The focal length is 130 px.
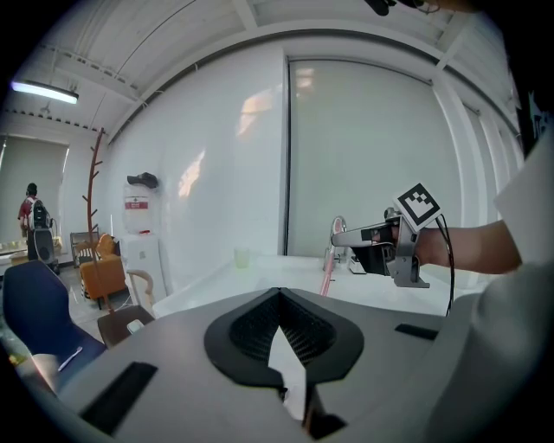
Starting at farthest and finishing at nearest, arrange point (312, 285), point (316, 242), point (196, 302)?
point (316, 242), point (312, 285), point (196, 302)

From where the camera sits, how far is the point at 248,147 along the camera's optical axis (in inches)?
27.98

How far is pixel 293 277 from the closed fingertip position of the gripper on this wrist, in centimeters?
51.1

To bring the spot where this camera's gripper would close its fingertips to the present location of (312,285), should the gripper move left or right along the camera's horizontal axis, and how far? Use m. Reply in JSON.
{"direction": "right", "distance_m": 0.139}

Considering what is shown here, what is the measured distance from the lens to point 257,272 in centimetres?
61.3

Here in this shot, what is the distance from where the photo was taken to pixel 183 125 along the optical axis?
847mm

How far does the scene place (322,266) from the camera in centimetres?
63.0

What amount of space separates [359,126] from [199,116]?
4.017 ft

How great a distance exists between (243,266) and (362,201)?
2.592 feet

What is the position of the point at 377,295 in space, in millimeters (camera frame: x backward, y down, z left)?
(-397, 291, -391)

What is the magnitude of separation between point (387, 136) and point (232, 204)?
1.145 metres

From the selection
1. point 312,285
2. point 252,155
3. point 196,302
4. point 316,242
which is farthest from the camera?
point 316,242

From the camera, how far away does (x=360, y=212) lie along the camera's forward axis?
0.732 metres

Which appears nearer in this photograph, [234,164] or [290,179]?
[234,164]

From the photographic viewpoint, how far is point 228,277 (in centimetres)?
53.8

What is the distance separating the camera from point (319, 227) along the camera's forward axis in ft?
2.602

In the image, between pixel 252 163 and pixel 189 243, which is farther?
pixel 189 243

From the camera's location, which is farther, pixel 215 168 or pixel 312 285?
pixel 215 168

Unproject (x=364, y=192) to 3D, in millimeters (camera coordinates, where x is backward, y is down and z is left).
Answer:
(-720, -180, -544)

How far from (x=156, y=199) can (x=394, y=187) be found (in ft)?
6.111

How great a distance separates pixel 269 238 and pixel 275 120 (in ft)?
2.275

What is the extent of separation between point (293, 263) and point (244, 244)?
29.7 cm

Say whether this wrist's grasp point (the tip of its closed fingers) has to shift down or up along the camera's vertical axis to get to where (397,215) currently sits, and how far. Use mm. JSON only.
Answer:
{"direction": "up", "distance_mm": 63}

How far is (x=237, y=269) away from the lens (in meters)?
0.620

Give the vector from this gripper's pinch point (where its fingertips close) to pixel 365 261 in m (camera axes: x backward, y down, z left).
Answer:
(-0.111, 0.026, -0.163)

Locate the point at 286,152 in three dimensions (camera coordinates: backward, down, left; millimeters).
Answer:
(-791, -445, -60)

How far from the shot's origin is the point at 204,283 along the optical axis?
440 millimetres
